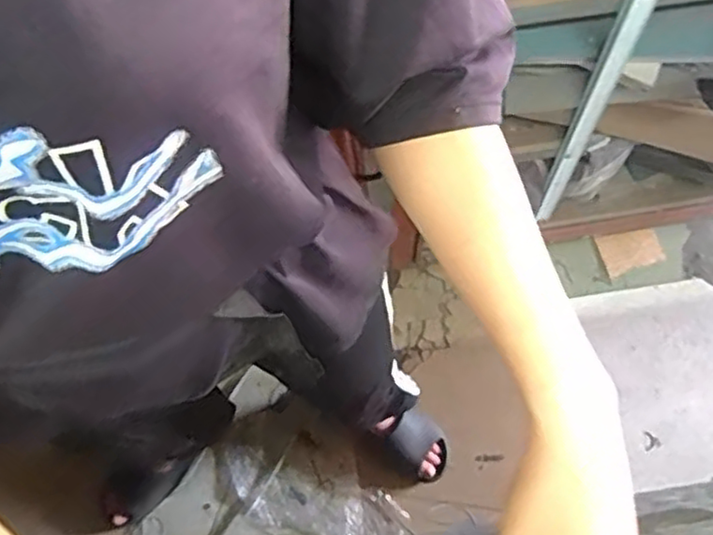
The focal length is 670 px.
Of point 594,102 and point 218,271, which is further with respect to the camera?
point 594,102

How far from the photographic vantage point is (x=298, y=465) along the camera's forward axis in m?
1.398

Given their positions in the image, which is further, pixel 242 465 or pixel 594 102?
pixel 242 465

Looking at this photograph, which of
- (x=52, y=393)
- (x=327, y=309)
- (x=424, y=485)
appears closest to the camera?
(x=52, y=393)

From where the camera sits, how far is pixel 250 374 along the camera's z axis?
145.0cm

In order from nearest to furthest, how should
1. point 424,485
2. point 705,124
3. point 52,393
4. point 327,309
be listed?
point 52,393 → point 327,309 → point 705,124 → point 424,485

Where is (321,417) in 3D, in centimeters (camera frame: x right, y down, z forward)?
(-6.8, 31.0, 142.8)

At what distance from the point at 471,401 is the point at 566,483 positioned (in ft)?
3.745

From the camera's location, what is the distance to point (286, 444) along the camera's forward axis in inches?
55.71

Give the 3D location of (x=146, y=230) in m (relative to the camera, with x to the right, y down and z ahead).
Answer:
(-0.077, -0.014, 0.256)

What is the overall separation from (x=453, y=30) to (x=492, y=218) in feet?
0.312

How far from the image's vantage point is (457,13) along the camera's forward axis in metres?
0.308

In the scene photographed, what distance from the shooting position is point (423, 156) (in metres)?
0.352

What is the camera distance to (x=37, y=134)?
0.668 feet

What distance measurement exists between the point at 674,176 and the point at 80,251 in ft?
4.357

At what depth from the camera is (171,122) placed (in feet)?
0.709

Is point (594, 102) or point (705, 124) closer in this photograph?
point (594, 102)

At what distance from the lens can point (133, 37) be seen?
189 millimetres

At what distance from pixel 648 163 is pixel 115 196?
1.280 meters

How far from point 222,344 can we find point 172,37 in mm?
260

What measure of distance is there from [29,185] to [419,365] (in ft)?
4.201

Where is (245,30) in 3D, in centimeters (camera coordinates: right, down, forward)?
(-3.6, -7.8, 22.3)

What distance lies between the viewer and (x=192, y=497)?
1400 mm
